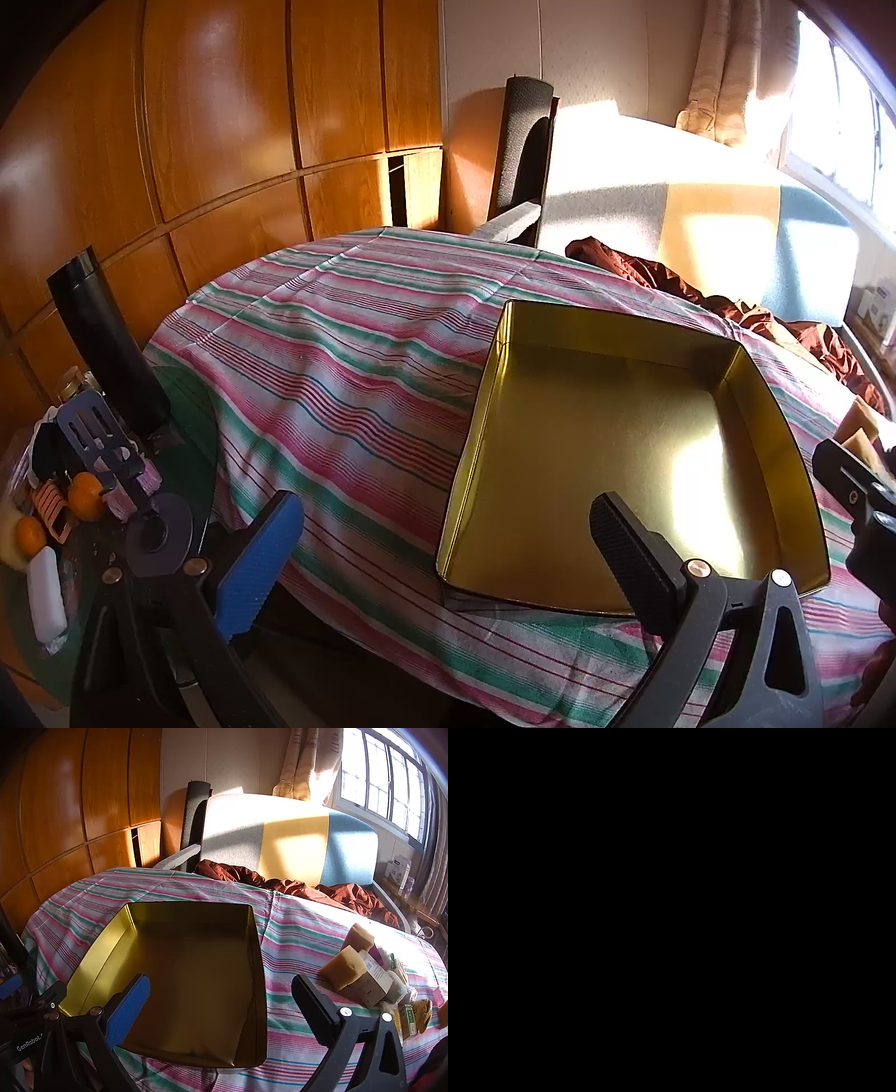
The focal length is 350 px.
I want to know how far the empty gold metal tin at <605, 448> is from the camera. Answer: 25.6 cm.
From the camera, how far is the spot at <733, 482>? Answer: 21.4 cm.
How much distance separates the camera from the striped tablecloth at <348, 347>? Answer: 36.9 cm.
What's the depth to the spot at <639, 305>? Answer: 42.5 cm.
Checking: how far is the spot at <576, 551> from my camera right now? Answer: 19.6 cm.
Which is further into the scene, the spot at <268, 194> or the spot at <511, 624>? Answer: The spot at <268, 194>.
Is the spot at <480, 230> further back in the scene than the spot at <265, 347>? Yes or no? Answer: Yes.
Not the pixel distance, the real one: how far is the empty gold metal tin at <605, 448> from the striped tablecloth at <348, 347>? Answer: 28.0 cm.
